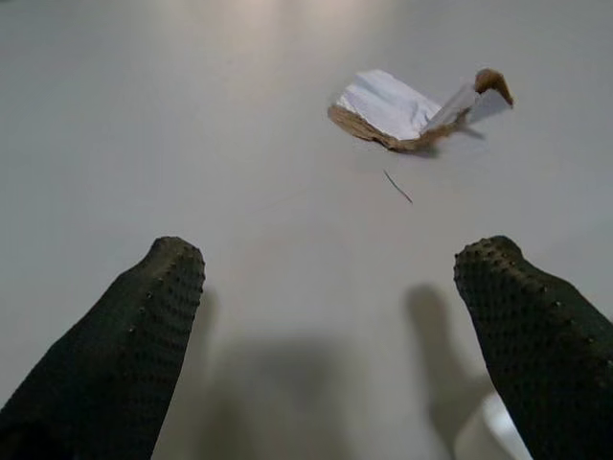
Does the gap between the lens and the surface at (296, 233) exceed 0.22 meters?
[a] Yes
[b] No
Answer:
b
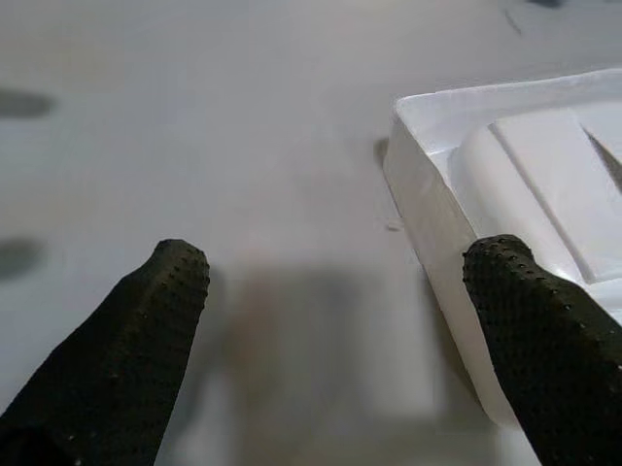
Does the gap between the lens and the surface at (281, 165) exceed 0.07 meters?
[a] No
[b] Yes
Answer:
b
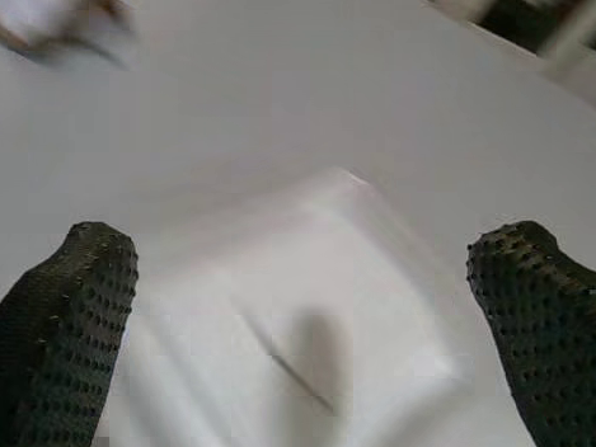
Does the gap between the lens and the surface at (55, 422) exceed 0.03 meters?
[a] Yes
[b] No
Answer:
a
